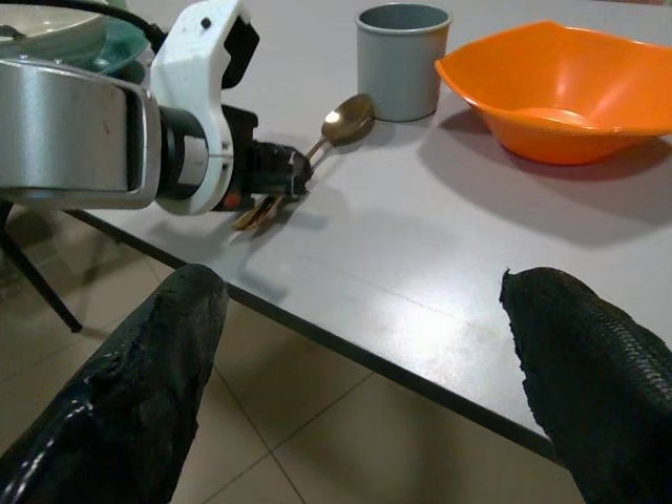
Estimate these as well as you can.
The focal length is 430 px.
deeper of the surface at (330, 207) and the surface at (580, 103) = The surface at (580, 103)
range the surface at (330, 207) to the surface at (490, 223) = 11.1 cm
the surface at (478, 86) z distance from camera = 36.1 cm
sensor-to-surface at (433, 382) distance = 20.8 cm
